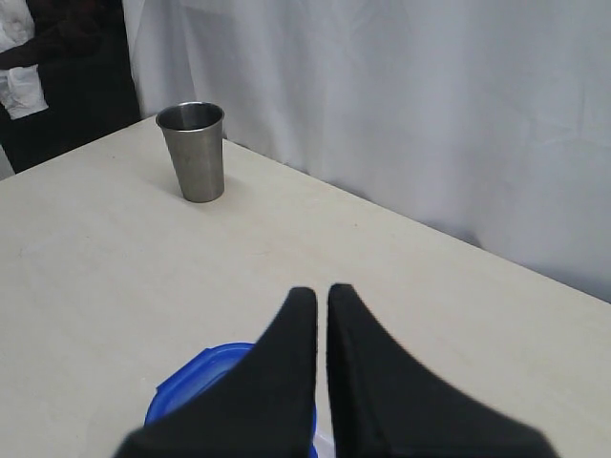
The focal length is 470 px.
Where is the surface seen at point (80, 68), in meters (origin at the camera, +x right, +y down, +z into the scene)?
(-0.382, -0.241, 0.810)

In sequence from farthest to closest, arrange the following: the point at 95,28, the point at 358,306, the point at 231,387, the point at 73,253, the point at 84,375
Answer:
1. the point at 95,28
2. the point at 73,253
3. the point at 84,375
4. the point at 358,306
5. the point at 231,387

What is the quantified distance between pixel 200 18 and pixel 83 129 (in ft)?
1.01

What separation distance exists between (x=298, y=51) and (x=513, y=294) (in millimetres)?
415

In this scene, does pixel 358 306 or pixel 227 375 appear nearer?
pixel 227 375

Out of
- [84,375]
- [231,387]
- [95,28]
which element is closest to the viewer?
[231,387]

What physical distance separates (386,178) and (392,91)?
0.13 meters

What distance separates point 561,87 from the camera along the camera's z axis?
0.47 metres

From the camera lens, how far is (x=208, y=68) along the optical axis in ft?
2.52

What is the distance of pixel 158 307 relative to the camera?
0.53 metres

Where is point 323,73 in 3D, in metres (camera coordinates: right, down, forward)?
(0.025, -0.184, 0.640)

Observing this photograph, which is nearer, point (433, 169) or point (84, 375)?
point (84, 375)

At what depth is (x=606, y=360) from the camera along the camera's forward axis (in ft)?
1.58

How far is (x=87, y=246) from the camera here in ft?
1.98

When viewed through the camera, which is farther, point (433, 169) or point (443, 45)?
point (433, 169)

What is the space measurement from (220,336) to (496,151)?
1.218 feet

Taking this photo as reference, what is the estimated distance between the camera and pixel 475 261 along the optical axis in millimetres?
598

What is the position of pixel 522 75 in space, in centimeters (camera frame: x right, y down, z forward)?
(22.4, -13.7, 48.7)

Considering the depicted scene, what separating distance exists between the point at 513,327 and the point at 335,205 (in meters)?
0.28

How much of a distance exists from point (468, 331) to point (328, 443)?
19.8 centimetres

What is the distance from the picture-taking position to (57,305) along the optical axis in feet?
1.72

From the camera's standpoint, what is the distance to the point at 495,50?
49.2cm

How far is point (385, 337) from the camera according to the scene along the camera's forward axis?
0.09 meters
